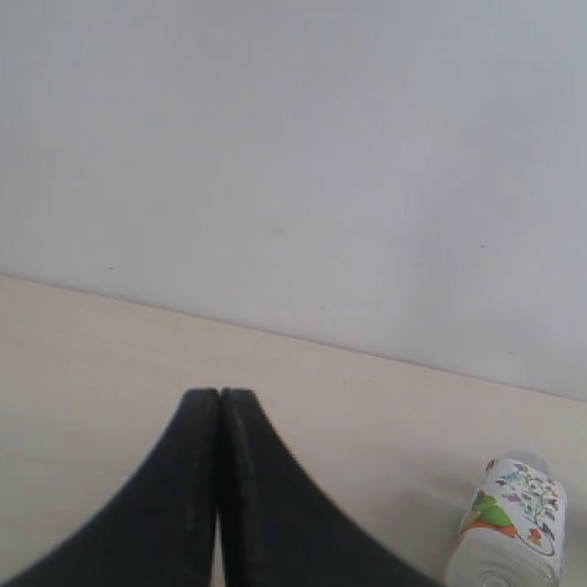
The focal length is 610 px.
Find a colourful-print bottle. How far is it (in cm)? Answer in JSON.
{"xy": [510, 539], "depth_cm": 38.7}
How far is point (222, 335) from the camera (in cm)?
67.2
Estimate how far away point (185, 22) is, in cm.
56.5
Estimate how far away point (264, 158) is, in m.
0.624
